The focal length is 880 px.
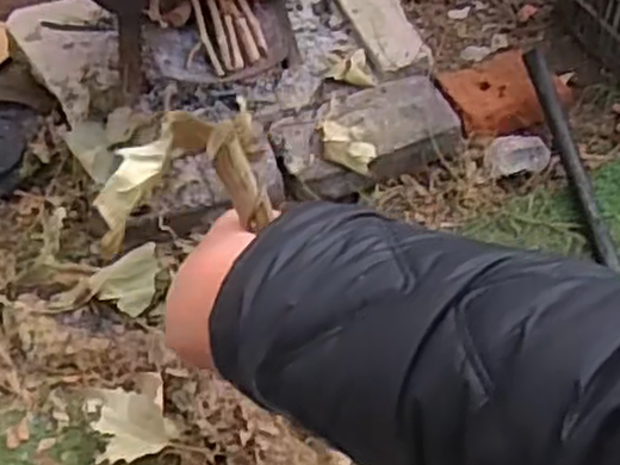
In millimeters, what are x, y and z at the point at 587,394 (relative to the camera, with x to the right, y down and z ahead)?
(81, 47, 259)

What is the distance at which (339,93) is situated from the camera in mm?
1161

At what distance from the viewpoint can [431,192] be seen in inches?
45.05

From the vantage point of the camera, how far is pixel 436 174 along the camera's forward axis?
115.6 cm

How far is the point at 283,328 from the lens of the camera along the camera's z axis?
0.339 m

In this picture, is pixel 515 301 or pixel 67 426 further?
pixel 67 426

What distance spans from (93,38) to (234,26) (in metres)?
0.328

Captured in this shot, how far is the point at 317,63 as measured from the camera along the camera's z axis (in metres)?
1.197

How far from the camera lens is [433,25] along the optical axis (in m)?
1.375

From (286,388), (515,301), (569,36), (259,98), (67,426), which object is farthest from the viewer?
(569,36)

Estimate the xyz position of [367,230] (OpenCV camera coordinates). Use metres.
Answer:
(0.023, -0.001, 0.354)

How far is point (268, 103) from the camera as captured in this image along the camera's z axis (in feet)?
3.765

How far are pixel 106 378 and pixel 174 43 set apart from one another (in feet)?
1.248

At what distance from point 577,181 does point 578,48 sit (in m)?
0.332

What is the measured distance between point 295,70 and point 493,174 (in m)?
0.298

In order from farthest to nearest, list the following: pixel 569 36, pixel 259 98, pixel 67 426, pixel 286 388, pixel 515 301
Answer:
pixel 569 36, pixel 259 98, pixel 67 426, pixel 286 388, pixel 515 301

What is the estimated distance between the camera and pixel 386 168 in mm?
1107

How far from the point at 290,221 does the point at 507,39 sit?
1.059 metres

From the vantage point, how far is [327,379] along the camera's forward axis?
0.326 meters

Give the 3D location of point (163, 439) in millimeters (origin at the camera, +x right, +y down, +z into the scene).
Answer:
(-153, 216, 920)

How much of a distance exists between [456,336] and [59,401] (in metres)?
0.766

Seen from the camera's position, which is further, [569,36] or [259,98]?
[569,36]

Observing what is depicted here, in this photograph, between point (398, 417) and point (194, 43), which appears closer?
point (398, 417)
